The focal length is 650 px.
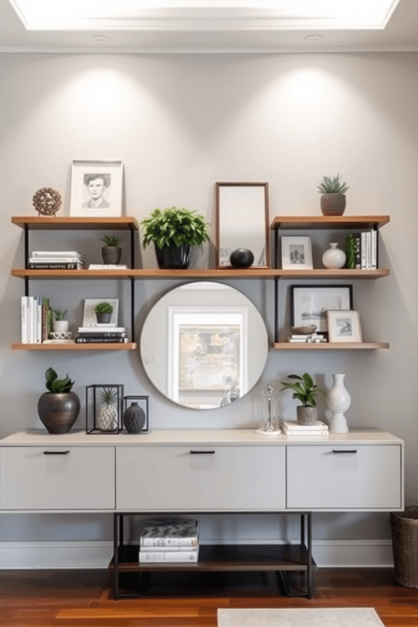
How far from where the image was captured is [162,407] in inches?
142

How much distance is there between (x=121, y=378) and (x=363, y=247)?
1502mm

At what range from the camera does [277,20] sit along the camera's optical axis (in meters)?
3.46

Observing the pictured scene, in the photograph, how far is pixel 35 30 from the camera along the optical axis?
348 cm

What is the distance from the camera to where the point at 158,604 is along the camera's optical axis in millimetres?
3085

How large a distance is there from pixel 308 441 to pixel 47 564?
163 cm

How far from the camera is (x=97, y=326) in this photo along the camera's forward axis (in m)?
3.44

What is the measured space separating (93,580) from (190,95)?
2.69 m

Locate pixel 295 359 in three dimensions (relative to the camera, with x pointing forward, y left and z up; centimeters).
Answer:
(364, -49, -26)

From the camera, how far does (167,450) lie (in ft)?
10.5

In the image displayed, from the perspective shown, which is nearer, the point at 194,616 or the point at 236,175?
the point at 194,616

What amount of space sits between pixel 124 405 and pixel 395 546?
1.61m

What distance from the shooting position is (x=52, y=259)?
3411mm

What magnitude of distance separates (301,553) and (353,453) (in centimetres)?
62

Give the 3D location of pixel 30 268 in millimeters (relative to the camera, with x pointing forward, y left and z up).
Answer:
(3466, 944, 240)

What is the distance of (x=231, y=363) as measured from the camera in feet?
11.8

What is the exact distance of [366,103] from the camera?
12.1ft

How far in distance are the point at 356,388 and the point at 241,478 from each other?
0.89m

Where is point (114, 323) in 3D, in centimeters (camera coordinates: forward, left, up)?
(355, 52, -6)

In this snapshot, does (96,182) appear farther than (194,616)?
Yes

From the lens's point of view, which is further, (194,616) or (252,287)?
(252,287)
